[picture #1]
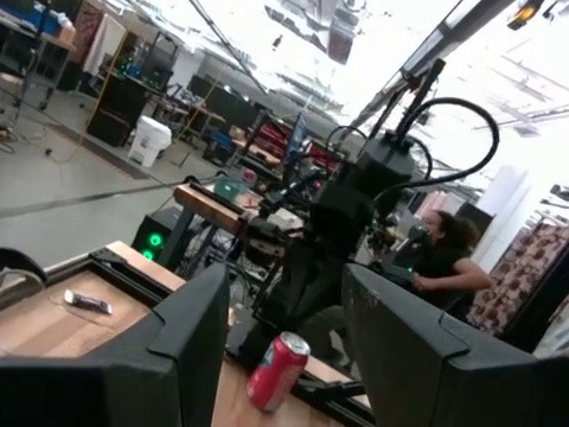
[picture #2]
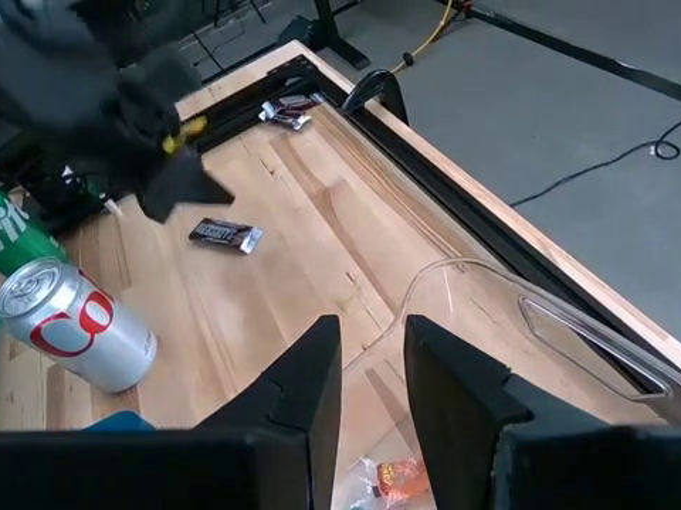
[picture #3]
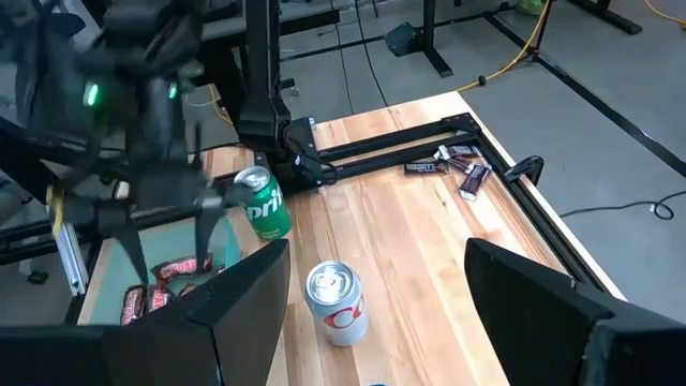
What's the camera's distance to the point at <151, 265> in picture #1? 0.86m.
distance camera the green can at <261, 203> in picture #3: 0.51m.
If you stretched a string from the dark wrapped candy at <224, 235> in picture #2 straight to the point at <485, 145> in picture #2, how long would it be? 1.47m.
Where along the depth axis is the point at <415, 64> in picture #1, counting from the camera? 2.76m.
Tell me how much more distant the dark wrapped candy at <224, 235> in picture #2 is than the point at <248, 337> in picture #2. 0.09m.
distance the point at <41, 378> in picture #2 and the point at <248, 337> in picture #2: 0.22m.
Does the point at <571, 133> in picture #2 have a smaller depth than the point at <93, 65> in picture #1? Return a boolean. True
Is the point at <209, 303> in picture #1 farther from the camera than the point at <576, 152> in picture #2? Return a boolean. False
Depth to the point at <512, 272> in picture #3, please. 0.08m.
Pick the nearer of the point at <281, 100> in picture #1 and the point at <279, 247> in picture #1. The point at <279, 247> in picture #1.
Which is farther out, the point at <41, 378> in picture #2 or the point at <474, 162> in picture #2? The point at <474, 162> in picture #2.
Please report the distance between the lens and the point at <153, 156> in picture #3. 0.33m.
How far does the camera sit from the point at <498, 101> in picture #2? 1.88m.
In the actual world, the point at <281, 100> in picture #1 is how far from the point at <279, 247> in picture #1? 5.02m.
